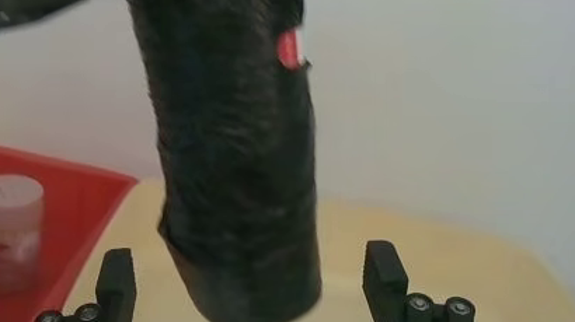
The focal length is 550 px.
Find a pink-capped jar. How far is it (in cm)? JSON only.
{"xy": [9, 200], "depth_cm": 39.3}
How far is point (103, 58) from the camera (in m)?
0.505
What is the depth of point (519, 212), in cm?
50.2
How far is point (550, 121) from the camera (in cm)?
46.7
